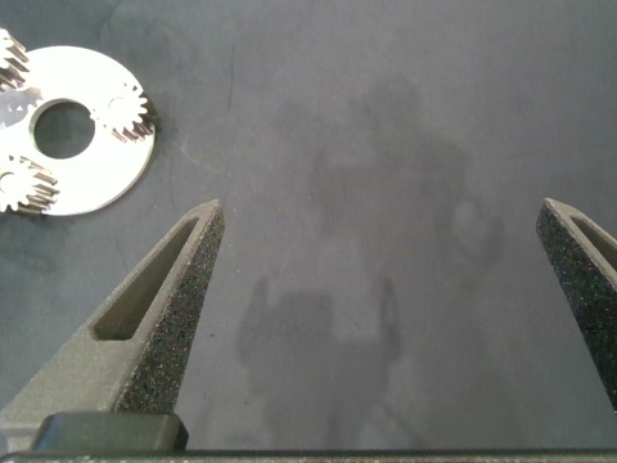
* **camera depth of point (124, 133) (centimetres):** 33.1
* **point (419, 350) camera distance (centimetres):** 33.6
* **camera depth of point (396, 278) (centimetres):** 34.3
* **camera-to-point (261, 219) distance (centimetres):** 34.8
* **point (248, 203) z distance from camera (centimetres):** 35.0
